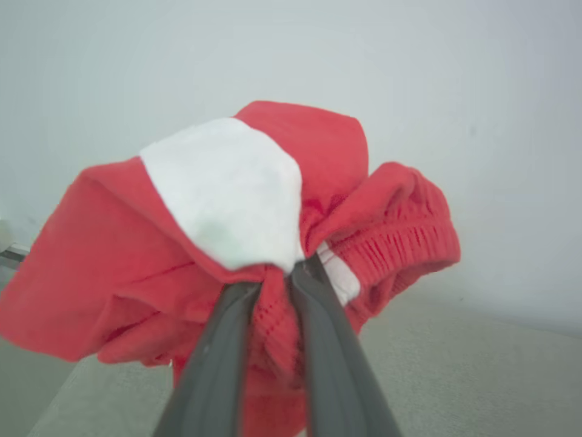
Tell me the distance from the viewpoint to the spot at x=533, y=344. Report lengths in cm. 46.4 cm
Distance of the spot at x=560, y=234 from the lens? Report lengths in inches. 20.4 in
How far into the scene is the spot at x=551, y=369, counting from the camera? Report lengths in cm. 42.6 cm
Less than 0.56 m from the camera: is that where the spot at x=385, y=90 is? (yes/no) Yes
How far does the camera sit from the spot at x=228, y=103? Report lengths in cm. 45.2 cm
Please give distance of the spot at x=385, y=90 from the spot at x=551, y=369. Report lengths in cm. 47.0 cm
